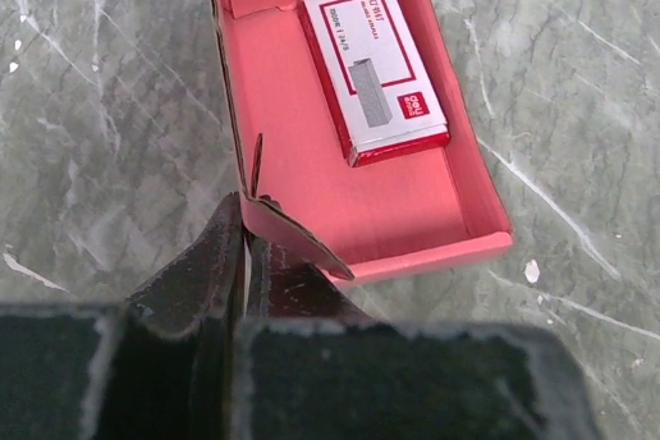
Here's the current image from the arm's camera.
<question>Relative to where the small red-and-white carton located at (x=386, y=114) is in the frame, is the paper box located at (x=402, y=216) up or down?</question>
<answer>Down</answer>
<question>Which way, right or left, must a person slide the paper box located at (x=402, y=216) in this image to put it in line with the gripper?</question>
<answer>Left</answer>
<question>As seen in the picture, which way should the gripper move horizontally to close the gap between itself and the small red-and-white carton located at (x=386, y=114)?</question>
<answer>Right</answer>
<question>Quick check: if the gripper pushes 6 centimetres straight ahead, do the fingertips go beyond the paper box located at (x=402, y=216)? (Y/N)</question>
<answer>Y</answer>
